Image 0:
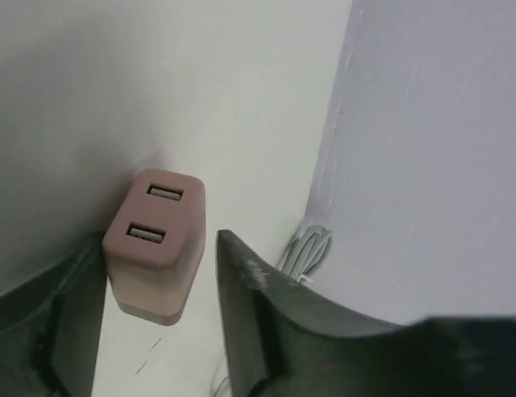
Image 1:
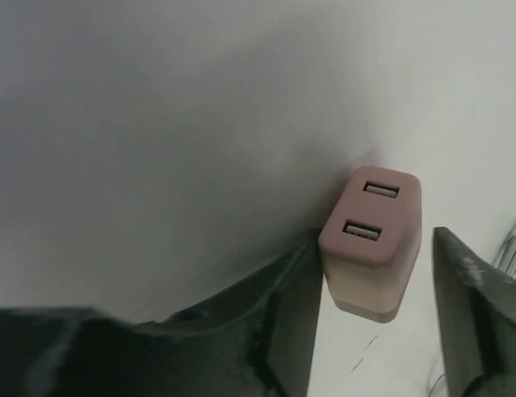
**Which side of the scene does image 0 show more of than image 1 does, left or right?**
right

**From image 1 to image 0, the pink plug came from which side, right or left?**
right

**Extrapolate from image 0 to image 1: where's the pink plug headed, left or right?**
right

